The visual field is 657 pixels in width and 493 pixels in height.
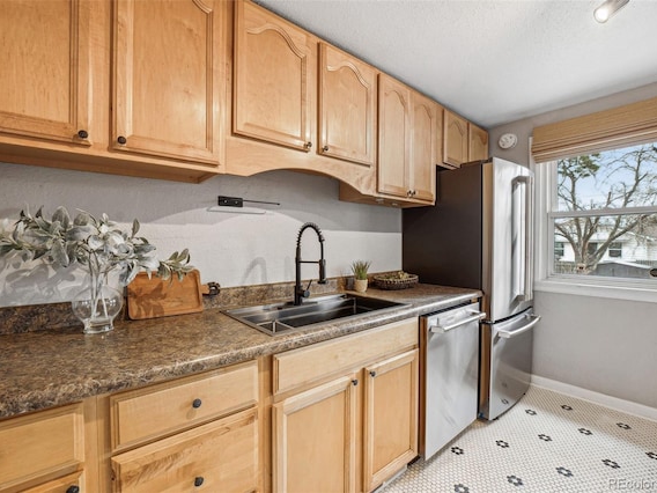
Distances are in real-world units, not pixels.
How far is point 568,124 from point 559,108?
19cm

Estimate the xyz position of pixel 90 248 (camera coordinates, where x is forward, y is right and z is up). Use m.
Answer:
(0.99, -0.79, -0.01)

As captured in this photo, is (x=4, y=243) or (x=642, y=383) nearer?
(x=4, y=243)

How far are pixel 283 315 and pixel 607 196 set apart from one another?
8.54 ft

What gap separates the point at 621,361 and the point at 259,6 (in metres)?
3.23

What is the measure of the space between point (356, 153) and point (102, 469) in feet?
5.40

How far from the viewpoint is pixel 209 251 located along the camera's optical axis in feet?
5.10

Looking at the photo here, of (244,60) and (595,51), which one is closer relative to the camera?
(244,60)

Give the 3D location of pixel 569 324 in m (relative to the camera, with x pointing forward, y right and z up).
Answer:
(2.59, 1.90, -0.62)

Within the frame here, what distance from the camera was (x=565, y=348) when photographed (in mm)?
2616

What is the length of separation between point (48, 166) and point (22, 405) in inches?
36.1

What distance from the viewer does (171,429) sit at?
2.83 ft

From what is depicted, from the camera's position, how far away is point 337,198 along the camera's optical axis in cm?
213

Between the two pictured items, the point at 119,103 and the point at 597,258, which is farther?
the point at 597,258

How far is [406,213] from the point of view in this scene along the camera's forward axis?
2585mm

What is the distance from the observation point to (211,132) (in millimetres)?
1215

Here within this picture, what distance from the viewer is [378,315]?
1.45 meters

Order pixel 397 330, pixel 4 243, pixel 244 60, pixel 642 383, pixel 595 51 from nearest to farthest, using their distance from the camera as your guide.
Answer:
1. pixel 4 243
2. pixel 244 60
3. pixel 397 330
4. pixel 595 51
5. pixel 642 383

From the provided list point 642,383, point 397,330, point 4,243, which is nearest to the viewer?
point 4,243

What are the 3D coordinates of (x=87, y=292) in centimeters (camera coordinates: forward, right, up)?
(122, -98, -19)

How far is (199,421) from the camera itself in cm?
92

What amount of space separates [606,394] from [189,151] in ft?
10.6

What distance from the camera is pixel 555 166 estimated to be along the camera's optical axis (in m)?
2.72
